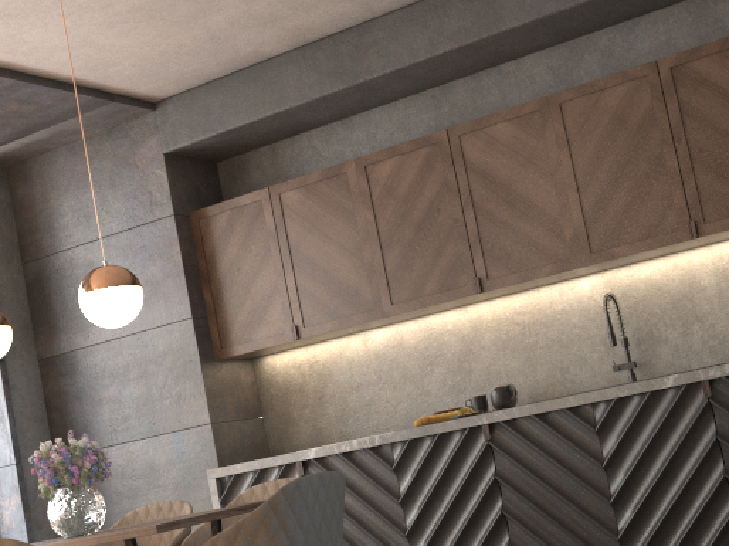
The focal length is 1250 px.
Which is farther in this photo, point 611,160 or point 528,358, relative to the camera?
point 528,358

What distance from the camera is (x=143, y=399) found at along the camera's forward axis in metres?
7.21

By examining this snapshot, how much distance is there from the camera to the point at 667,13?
620 cm

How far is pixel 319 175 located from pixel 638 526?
254 cm

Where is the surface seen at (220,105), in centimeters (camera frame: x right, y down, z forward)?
(-79, -92, 699)

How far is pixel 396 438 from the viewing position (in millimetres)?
6232

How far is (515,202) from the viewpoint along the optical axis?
6.21m

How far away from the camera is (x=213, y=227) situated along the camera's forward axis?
7.17 metres

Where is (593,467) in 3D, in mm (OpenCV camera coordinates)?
(1062, 901, 5731)

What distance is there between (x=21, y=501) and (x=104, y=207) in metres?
1.75

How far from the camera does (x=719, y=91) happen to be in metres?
5.71

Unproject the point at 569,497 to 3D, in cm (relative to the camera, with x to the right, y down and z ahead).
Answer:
(96, 105, 578)

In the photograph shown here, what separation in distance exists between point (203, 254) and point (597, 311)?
2290 millimetres

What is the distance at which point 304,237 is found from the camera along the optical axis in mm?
6853

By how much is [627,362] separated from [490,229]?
0.96 metres

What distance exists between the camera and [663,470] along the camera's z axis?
5530 millimetres

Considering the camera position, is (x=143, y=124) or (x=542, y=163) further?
(x=143, y=124)

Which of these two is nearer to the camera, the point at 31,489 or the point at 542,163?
the point at 542,163

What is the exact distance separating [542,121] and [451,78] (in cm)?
79

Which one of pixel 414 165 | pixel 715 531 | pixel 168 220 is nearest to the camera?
pixel 715 531

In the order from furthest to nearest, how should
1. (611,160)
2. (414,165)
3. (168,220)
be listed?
(168,220) > (414,165) > (611,160)

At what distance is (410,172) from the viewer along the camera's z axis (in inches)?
257

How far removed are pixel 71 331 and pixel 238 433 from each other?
3.99 feet
